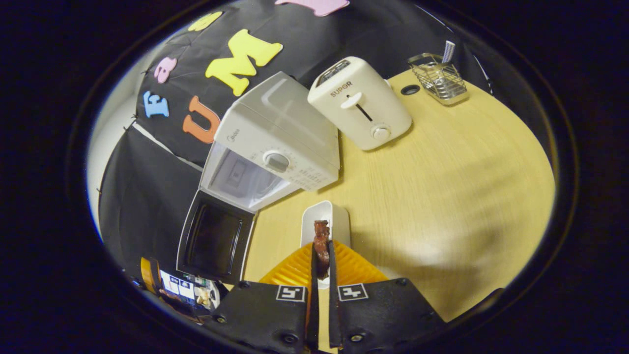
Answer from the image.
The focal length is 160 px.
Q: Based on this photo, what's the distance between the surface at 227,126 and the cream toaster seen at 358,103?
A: About 7.9 inches apart.
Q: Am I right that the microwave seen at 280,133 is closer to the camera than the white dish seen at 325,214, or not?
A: Yep
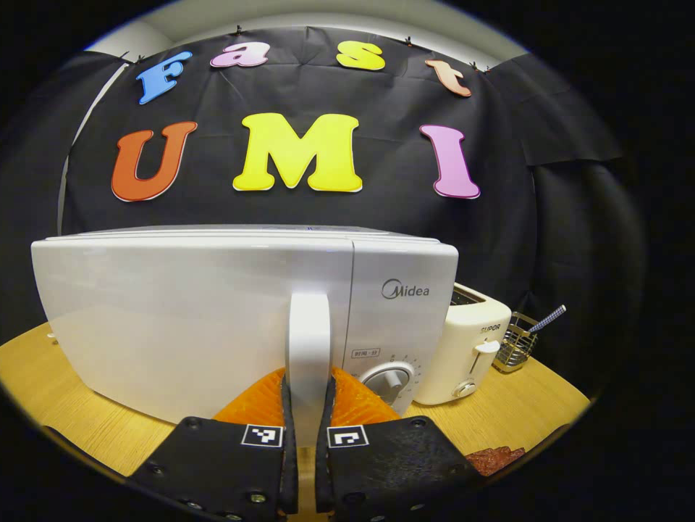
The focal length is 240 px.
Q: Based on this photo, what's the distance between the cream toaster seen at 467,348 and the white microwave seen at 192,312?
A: About 9.9 inches apart.
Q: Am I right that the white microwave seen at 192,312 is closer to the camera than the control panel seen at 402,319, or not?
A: Yep
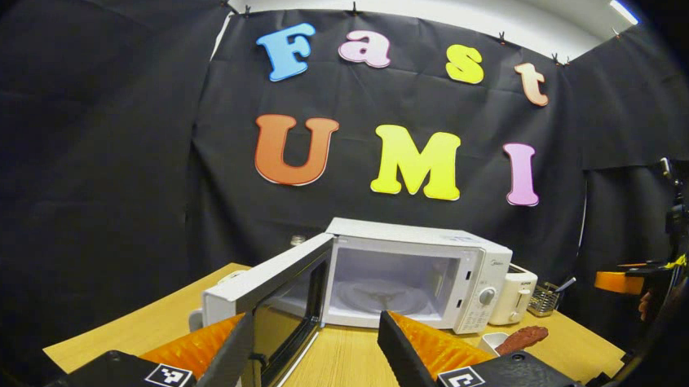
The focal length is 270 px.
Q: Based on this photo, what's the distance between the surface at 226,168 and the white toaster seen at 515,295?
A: About 39.4 inches apart.
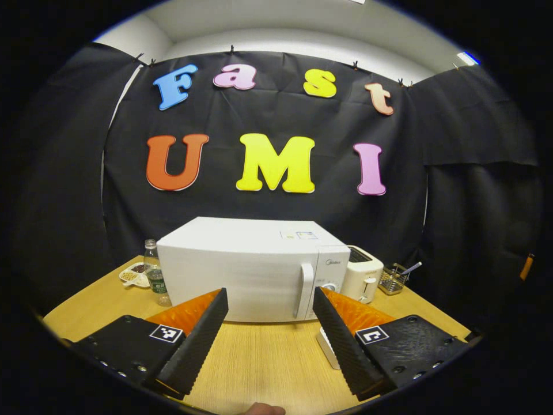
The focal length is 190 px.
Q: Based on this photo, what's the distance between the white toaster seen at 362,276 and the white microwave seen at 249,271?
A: About 11.4 inches apart.
